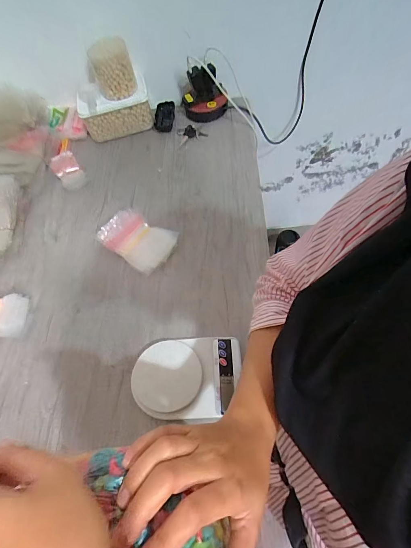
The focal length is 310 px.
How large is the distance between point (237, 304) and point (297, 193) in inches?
35.75

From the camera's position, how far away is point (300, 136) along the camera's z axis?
104.4cm

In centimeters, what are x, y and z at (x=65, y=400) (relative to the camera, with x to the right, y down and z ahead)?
(-24.5, 22.3, 52.2)

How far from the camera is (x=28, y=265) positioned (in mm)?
695

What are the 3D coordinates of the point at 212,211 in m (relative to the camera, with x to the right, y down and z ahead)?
(0.016, -0.141, 0.706)

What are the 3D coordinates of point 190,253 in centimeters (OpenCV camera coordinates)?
(-3.2, -4.2, 65.2)

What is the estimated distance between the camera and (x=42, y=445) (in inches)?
18.98

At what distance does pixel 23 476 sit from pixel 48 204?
766mm

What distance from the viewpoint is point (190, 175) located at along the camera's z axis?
2.539 ft

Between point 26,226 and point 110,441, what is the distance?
56.6 cm

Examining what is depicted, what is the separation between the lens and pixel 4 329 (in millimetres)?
579

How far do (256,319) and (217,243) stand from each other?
33.3 cm

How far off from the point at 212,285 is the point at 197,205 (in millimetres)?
222

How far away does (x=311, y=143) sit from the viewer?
3.589 feet

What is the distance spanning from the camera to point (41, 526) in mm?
127

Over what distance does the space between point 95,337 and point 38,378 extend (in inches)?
4.90

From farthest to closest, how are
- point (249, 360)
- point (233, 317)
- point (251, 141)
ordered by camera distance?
point (251, 141)
point (233, 317)
point (249, 360)

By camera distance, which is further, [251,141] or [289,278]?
[251,141]

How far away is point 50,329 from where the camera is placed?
0.59 m

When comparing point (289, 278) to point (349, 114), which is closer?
point (289, 278)

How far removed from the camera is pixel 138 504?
0.17 m

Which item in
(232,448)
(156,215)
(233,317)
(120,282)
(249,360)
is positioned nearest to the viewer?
(232,448)
